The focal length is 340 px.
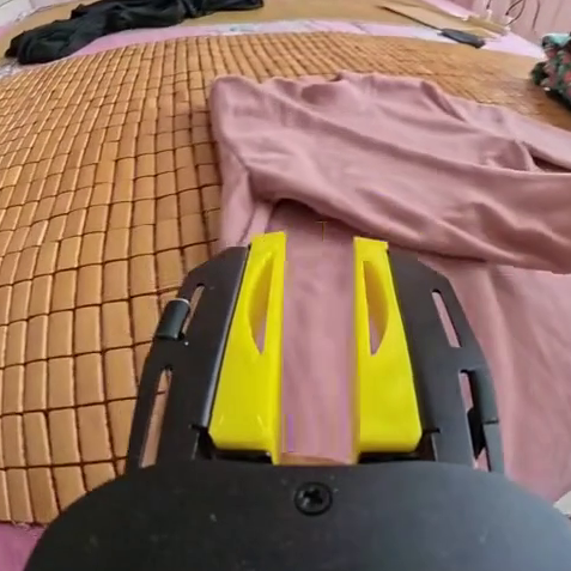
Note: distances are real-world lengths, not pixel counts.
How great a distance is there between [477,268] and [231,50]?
0.64m

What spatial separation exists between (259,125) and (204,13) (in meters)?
0.76

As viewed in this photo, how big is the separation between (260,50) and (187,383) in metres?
0.74

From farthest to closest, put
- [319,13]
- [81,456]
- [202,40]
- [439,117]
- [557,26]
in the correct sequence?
[557,26], [319,13], [202,40], [439,117], [81,456]

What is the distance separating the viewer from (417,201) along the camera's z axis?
0.32 metres

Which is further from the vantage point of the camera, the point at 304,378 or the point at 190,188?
the point at 190,188

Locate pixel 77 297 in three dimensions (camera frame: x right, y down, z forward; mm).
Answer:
(-181, 15, 267)

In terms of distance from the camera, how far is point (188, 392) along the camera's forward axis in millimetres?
75

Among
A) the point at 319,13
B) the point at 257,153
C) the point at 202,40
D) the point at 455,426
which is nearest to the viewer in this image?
the point at 455,426

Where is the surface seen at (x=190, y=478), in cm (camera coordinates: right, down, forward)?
(-1.8, 3.5, 5.6)

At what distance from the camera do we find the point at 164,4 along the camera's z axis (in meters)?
0.73

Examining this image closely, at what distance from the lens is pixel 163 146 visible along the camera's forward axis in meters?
0.39

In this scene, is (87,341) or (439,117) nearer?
(87,341)

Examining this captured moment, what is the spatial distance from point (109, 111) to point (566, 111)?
1005 mm

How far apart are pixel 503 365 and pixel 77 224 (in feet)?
1.35

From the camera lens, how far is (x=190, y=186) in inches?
13.66

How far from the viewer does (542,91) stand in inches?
25.01

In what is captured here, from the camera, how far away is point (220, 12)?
806 mm

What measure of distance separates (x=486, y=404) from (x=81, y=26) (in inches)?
41.15

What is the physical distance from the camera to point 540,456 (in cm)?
19.9

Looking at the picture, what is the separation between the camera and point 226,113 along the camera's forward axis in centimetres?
37.8

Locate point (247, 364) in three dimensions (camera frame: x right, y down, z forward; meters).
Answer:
(-0.009, 0.019, 0.080)

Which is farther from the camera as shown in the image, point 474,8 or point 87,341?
point 474,8
